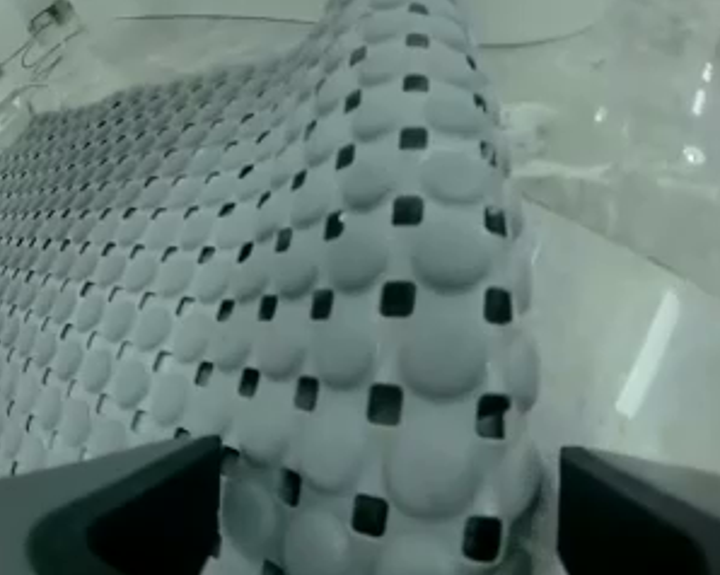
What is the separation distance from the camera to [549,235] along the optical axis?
0.459 ft

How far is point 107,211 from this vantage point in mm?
181

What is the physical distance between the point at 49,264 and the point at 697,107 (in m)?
0.385

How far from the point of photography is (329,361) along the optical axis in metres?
0.105

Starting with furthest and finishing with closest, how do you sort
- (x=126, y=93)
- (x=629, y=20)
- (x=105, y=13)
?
(x=105, y=13) → (x=126, y=93) → (x=629, y=20)

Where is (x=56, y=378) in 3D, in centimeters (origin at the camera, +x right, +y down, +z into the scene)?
(-14.5, 4.4, 14.5)

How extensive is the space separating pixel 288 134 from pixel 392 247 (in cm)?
8.5

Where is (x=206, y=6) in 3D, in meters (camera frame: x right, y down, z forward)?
(-0.204, -0.359, 0.379)

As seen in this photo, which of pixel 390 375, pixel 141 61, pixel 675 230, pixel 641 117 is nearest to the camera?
pixel 390 375

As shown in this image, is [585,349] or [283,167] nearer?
[585,349]

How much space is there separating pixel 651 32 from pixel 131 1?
80.6 centimetres

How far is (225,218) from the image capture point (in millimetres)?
150

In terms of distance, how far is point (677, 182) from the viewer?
0.438 ft

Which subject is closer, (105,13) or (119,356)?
(119,356)

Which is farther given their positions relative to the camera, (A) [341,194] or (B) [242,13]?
(B) [242,13]

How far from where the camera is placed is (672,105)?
155 millimetres

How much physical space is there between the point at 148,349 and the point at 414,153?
0.420 ft

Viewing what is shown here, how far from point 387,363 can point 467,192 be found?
0.055m

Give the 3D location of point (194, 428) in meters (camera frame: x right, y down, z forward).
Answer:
(-0.059, 0.051, 0.122)

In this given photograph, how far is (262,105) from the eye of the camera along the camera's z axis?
0.606 feet

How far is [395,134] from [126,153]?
239 mm

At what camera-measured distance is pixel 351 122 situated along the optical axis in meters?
0.119

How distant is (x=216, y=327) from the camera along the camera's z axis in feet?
0.436
